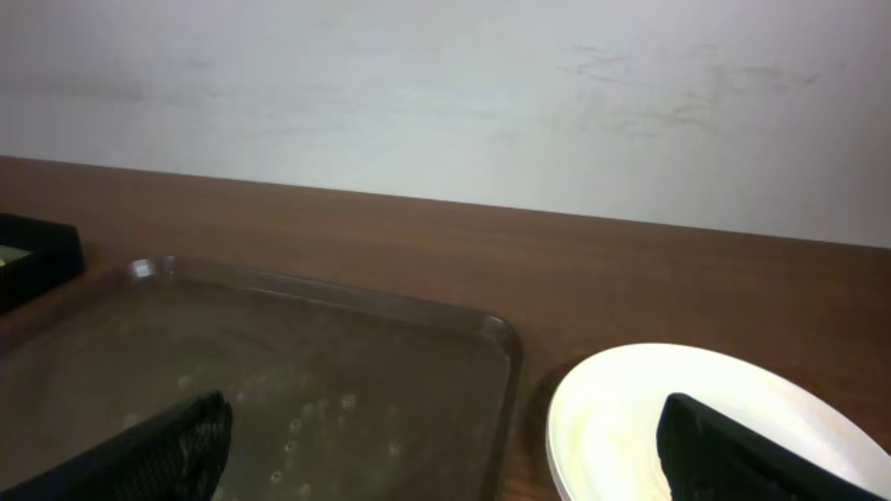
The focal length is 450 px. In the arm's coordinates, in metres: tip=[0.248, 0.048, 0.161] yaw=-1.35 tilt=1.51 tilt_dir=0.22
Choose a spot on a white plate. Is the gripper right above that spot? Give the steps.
White plate: pixel (607, 402)
Going straight down, the gripper lands: below the picture
Offset right in the picture ≈ 0.114 m
Offset up in the picture ≈ 0.157 m
Picture right, in the arm's axes = (cos(yaw), sin(yaw)) = (cos(-1.35), sin(-1.35)) = (0.219, -0.976)
Picture up, in the arm's axes = (-sin(yaw), cos(yaw)) = (0.976, 0.219)
Move = offset right · picture right + offset up · picture up = 0.114 · (0.219, -0.976) + 0.157 · (0.976, 0.219) = (0.178, -0.077) m
Target = tip + move = (0.248, 0.048) + (0.178, -0.077) = (0.426, -0.029) m
Distance to move = √(0.178² + (-0.077)²) = 0.194 m
Lined up (within 0.02 m)? 0.194 ≥ 0.02, so no
